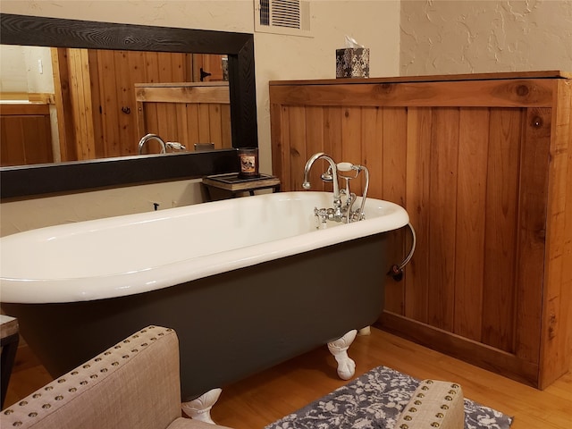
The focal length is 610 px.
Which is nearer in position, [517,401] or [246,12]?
[517,401]

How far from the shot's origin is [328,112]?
9.21ft

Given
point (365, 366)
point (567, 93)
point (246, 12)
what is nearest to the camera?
point (567, 93)

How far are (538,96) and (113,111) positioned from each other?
170 centimetres

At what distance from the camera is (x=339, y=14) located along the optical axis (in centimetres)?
335

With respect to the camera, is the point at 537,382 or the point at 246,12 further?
the point at 246,12

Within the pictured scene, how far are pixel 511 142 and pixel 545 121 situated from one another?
6.2 inches

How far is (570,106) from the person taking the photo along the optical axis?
6.73 feet

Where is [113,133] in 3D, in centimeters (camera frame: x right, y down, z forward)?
(-74, -35, 261)

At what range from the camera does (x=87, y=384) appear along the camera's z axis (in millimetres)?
1110

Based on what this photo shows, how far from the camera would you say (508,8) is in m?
3.14

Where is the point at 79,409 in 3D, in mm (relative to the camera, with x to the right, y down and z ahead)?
(-363, 344, 1073)

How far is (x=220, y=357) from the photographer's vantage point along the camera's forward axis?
185cm

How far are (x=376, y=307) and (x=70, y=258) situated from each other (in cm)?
114

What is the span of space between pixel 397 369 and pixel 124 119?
155 cm

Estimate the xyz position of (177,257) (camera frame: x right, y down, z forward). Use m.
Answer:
(-0.43, 0.17, 2.40)

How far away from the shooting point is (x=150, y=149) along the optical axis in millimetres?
2705

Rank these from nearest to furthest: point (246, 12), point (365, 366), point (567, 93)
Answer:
point (567, 93) → point (365, 366) → point (246, 12)

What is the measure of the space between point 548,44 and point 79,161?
2.29m

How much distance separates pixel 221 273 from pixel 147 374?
0.58m

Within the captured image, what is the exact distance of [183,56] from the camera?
8.91 feet

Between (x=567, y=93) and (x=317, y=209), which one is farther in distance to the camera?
(x=317, y=209)

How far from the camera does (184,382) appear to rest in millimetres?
1779
